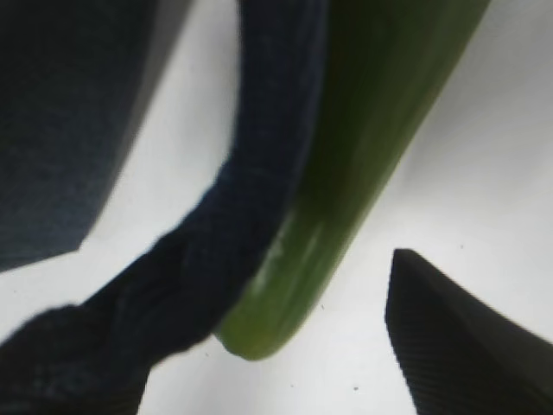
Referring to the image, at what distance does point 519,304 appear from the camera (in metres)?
0.17

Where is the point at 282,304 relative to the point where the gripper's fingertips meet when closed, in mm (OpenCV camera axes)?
(2, 13, 25)

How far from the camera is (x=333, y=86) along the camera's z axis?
0.400 feet

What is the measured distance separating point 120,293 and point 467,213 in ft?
0.42

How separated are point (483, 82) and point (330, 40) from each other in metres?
0.06

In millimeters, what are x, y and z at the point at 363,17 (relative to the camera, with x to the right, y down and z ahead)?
(23, -47, 116)

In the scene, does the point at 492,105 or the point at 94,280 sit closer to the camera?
the point at 492,105

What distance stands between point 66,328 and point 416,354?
0.08 meters

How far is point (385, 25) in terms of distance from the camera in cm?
11.5

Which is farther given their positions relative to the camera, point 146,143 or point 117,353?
point 146,143

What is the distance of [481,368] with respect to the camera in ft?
0.24

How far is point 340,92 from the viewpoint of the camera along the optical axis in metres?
0.12

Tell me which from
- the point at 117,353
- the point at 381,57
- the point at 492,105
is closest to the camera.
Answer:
the point at 117,353

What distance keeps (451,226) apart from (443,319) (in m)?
0.09

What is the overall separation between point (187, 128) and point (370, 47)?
0.09 m

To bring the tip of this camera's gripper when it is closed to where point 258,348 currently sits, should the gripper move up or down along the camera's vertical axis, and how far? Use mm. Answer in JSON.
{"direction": "down", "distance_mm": 31}

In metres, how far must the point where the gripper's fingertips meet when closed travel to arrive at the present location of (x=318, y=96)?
0.06

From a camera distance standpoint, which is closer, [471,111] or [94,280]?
[471,111]

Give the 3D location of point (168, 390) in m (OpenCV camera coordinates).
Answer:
(-0.058, 0.103, 0.222)

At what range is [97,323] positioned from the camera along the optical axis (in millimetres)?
81

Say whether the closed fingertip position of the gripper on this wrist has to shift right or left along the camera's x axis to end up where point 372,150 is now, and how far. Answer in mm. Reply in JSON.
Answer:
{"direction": "right", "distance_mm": 30}

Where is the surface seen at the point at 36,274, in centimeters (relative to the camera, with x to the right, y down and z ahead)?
(-12.5, 4.3, 22.0)

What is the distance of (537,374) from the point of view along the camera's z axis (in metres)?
0.07

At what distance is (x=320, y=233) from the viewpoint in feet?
0.45

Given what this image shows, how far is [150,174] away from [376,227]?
0.10 metres

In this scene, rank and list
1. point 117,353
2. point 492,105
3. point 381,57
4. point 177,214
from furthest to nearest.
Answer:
point 177,214 → point 492,105 → point 381,57 → point 117,353

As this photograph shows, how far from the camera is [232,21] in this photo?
0.16 m
